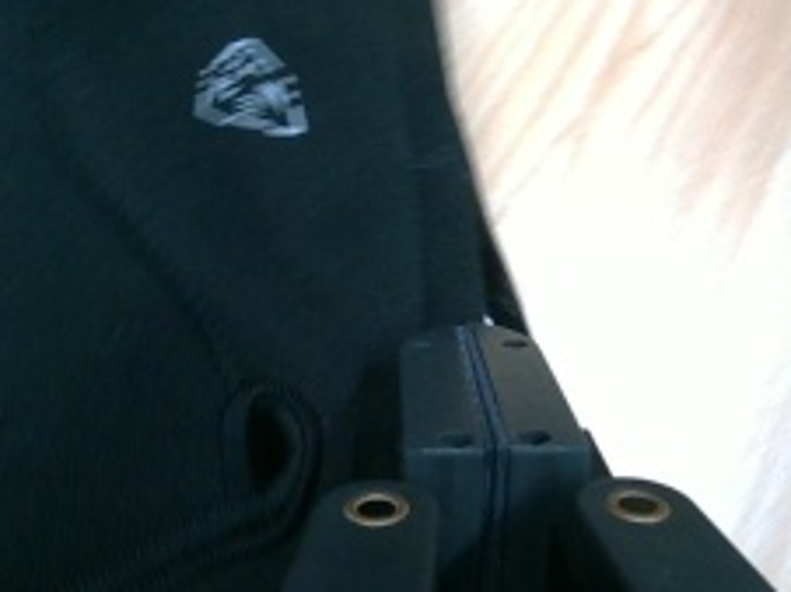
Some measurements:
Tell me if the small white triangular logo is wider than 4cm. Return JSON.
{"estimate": false}
